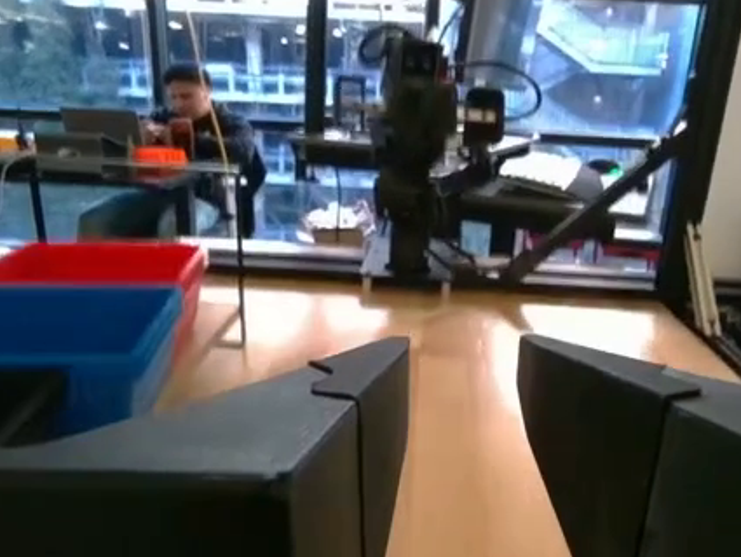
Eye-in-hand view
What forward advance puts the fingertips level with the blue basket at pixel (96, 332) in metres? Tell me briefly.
0.295m ahead.
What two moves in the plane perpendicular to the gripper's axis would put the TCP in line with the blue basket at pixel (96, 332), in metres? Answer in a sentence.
The gripper should go 0.256m left and 0.139m down.
